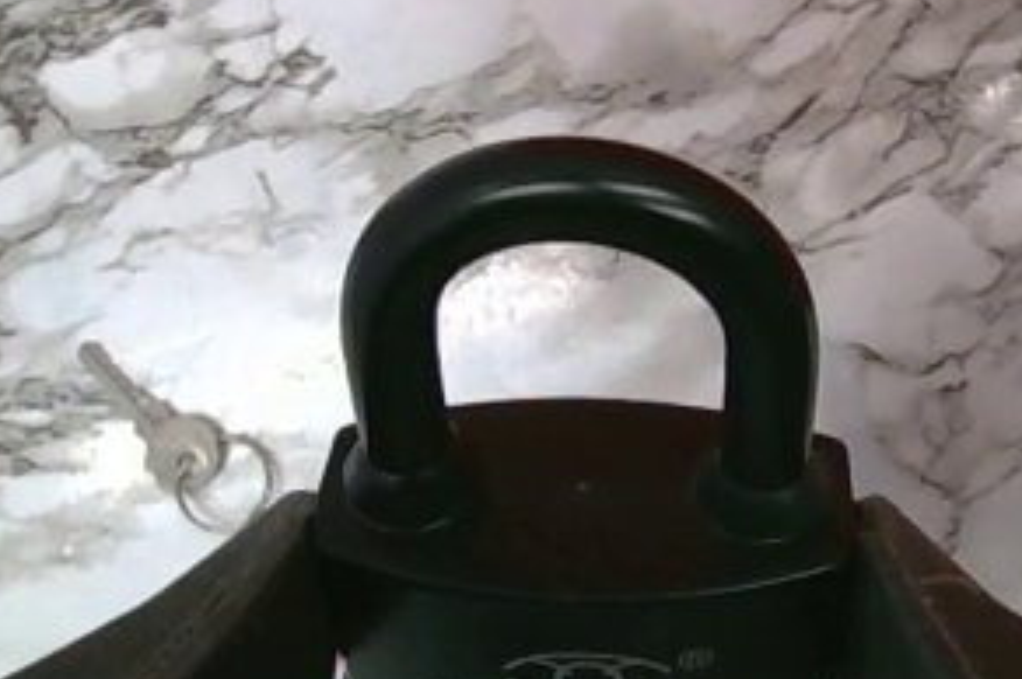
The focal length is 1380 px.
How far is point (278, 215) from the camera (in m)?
0.33
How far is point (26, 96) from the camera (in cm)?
32.5
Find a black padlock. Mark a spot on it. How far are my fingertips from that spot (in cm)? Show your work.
Where the fingertips would meet: pixel (591, 526), depth ≈ 14.9 cm
Black padlock: pixel (589, 617), depth ≈ 12.5 cm
Forward = object depth - fingertip depth = 12.5 - 14.9 = -2.4 cm
Right of the fingertips ≈ 0.1 cm
Down from the fingertips ≈ 0.5 cm
Straight-line distance = √(forward² + right² + down²) = √((-2.4)² + 0.1² + 0.5²) = 2.5 cm
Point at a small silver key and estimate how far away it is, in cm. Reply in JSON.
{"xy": [187, 449], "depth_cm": 32.5}
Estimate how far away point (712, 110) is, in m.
0.32
